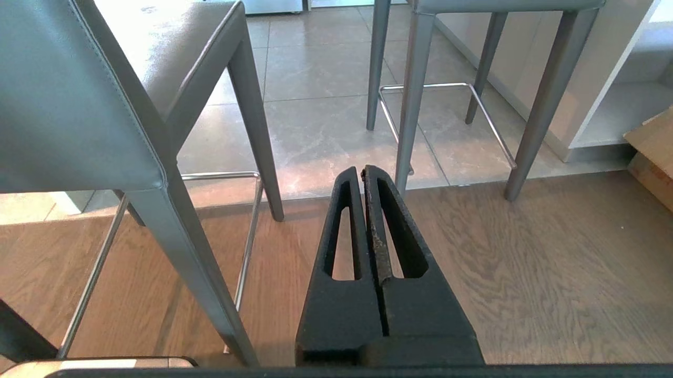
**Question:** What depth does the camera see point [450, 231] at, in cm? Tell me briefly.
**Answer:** The depth is 97.0 cm.

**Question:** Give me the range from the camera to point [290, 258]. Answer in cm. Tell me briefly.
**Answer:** Point [290, 258] sits about 90.7 cm away.

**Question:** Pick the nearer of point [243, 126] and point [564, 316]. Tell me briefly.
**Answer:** Point [564, 316] is closer.

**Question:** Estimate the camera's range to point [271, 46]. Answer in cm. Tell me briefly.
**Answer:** About 193.8 cm.

